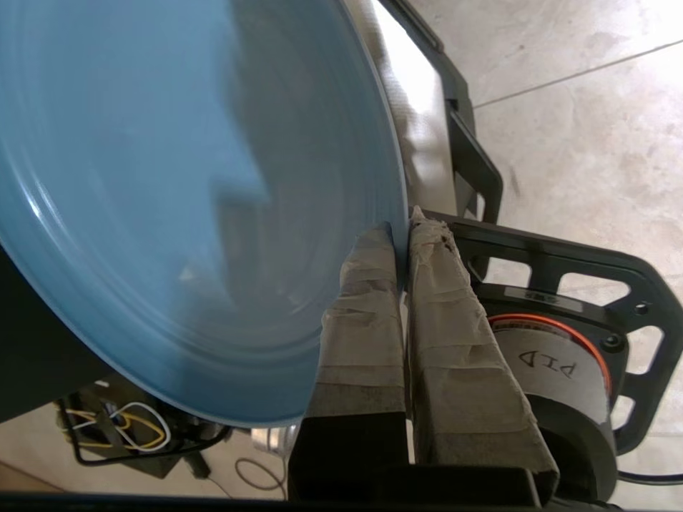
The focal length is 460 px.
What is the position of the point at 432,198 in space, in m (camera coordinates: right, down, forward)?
(0.103, -0.065, 0.513)

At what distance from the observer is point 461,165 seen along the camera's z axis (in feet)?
1.581

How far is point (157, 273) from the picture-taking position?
228mm

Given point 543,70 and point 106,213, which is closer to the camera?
point 106,213

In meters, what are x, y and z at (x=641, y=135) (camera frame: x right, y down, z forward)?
(0.409, -0.164, 0.602)

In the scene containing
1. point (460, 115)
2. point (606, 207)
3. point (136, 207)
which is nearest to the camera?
point (136, 207)

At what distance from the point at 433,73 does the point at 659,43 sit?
0.329m

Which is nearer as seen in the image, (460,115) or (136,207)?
(136,207)

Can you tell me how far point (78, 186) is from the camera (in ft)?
0.714

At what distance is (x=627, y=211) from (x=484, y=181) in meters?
0.321

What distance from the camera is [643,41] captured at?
555mm

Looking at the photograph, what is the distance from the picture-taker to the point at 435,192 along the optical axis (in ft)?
1.673

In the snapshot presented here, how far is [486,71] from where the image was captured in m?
0.643

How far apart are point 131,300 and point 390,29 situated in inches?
13.82

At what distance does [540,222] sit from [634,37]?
27.6 cm

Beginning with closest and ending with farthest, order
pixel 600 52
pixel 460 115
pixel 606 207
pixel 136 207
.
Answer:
pixel 136 207
pixel 460 115
pixel 600 52
pixel 606 207

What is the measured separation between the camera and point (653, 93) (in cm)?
57.5

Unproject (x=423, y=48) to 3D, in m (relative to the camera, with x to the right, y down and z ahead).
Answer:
(0.079, -0.200, 0.440)

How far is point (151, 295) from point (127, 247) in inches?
1.02

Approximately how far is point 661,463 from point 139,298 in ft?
3.313

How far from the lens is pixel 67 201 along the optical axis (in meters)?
0.218

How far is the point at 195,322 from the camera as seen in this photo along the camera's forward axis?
0.225 metres

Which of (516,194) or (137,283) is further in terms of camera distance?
(516,194)
